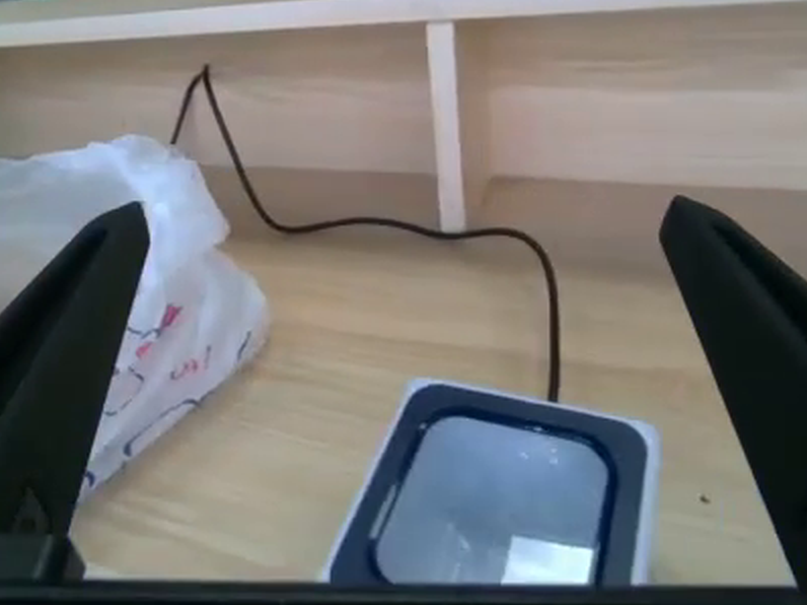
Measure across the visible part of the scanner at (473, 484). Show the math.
Real size ≈ 9.3 cm
Opposite edges: (366, 483), (658, 486)
Size in the image = √((658 - 366)² + (486 - 483)²) = 292 px
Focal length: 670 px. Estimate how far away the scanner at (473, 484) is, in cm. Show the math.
Depth = focal length · real size / size in the image = 670 · 9.3 / 292 = 21.3 cm
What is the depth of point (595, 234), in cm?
46.8
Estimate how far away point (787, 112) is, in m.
0.449
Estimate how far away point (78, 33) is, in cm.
52.9
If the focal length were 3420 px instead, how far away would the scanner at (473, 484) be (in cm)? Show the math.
Depth = focal length · real size / size in the image = 3420 · 9.3 / 292 = 108.9 cm
